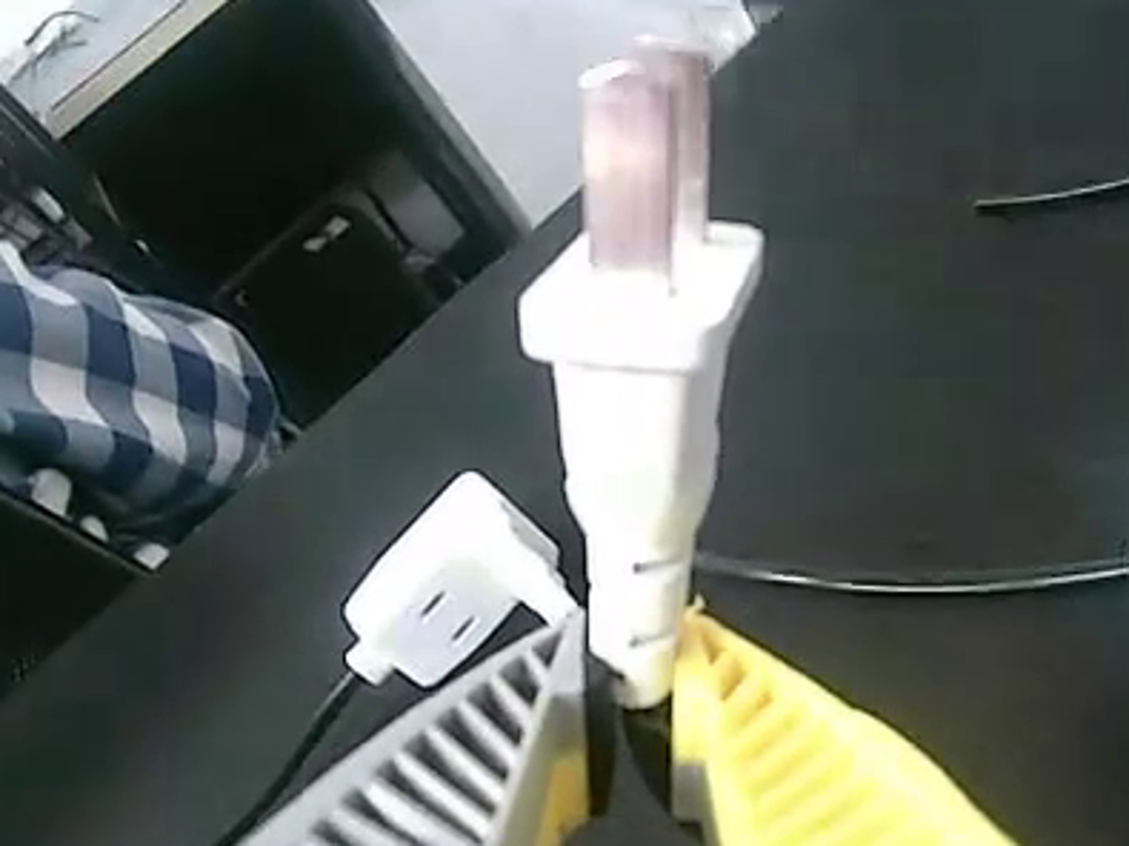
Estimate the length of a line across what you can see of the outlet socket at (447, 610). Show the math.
Real size ~ 5.4 cm
Edge pixels: (374, 684), (532, 526)
Size in pixels = sqrt((532 - 374)**2 + (684 - 526)**2) = 223 px
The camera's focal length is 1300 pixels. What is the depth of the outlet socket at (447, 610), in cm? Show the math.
Depth = focal length * real size / size in pixels = 1300 * 5.4 / 223 = 31.5 cm
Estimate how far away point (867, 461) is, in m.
0.31
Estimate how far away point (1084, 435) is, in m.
0.28
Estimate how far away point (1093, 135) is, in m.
0.36
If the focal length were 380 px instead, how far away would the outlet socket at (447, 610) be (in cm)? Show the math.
Depth = focal length * real size / size in pixels = 380 * 5.4 / 223 = 9.2 cm
